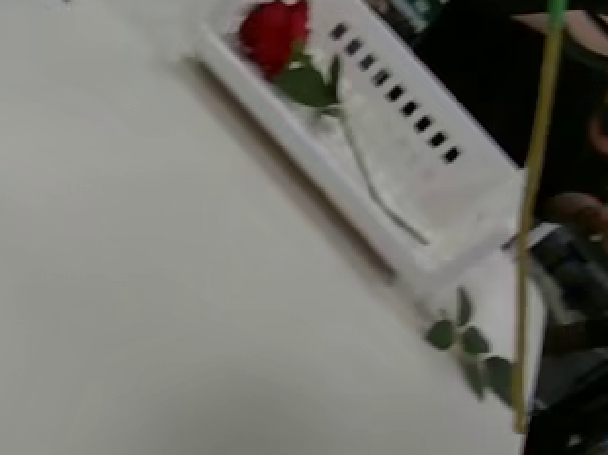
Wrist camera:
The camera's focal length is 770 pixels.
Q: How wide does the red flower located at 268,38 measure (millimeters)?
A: 58 millimeters.
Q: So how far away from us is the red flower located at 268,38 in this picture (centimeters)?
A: 79.5 centimeters.
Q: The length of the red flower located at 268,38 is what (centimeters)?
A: 8.5 centimeters.
